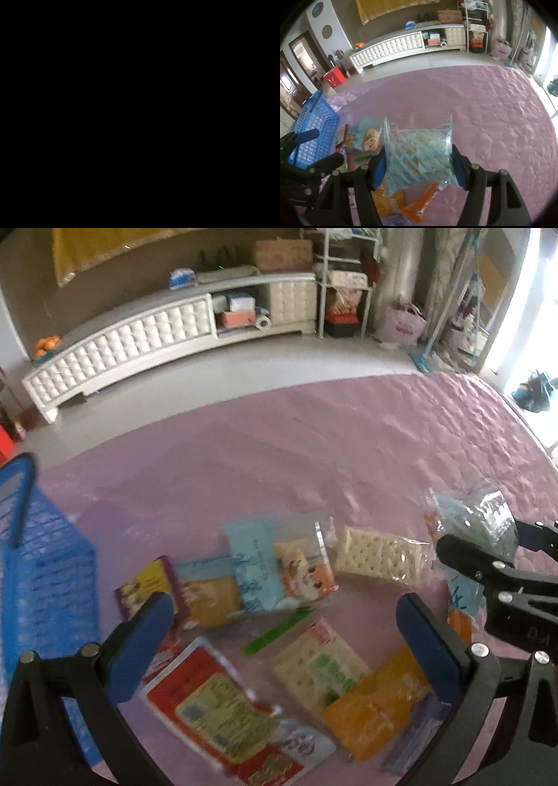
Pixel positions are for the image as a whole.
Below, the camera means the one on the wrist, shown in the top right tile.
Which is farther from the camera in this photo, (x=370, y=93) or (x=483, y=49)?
(x=483, y=49)

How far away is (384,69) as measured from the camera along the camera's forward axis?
4.075 feet

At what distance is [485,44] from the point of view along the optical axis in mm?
942

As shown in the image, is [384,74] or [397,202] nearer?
[397,202]

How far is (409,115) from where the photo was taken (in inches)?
9.34

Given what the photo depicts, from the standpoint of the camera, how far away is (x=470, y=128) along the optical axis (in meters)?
0.191

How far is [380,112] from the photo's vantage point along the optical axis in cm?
26.2

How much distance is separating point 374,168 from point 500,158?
8.00 inches

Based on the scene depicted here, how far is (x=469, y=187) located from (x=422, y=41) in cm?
142.3

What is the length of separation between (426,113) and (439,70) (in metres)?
0.162

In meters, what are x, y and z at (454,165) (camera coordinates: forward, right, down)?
(0.082, 0.030, 0.041)

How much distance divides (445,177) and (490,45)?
1.620 m

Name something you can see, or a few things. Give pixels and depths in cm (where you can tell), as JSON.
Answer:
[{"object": "pink quilted bed", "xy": [488, 107], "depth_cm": 20.4}, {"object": "blue plastic lattice basket", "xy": [317, 125]}]

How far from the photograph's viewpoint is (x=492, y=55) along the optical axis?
3.205 ft

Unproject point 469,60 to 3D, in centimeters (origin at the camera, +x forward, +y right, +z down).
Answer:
(100.8, 58.3, -65.7)

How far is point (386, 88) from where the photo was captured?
0.309 m

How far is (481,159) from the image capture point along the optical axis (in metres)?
0.156

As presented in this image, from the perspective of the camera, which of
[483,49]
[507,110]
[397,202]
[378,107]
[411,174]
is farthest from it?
[483,49]
